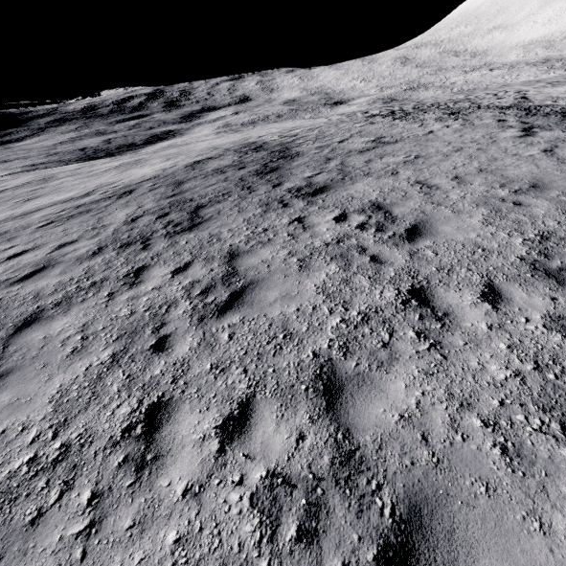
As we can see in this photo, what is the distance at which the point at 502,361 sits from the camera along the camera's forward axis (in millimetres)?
3665

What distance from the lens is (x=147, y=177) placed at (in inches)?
616

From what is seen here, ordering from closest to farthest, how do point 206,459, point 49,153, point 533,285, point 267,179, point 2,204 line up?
1. point 206,459
2. point 533,285
3. point 267,179
4. point 2,204
5. point 49,153

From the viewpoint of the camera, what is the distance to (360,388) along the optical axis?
11.9ft

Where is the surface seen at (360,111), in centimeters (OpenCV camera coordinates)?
(940, -2084, 3641)

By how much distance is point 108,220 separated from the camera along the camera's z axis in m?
10.4

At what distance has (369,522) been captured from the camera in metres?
2.59

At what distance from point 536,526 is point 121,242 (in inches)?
371

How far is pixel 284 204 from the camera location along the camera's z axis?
9.29 m

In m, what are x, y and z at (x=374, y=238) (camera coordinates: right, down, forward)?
(2.01, -0.97, 6.64)

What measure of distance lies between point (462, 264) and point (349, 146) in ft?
40.0

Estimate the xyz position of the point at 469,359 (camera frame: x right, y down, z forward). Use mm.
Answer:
(2280, 927, 3754)

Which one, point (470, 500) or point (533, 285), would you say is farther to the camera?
point (533, 285)

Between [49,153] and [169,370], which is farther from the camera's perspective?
[49,153]

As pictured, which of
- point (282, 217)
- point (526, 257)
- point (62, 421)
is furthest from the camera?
point (282, 217)

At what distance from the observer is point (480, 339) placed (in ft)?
13.1

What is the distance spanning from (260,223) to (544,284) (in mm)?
6109

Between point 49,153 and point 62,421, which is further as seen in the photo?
point 49,153

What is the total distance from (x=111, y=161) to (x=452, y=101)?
30902 mm

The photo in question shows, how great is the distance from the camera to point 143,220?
988cm

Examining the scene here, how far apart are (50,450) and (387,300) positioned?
4796mm

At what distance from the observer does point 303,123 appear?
3273 centimetres

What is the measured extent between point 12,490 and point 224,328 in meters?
2.86
